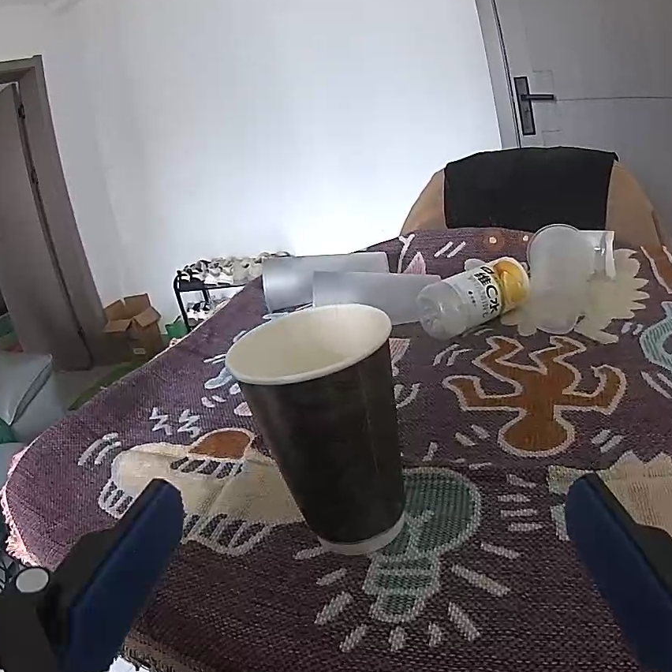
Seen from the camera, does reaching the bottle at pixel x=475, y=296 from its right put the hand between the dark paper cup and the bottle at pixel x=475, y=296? No
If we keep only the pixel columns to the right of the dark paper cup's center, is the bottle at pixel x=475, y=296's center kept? Yes
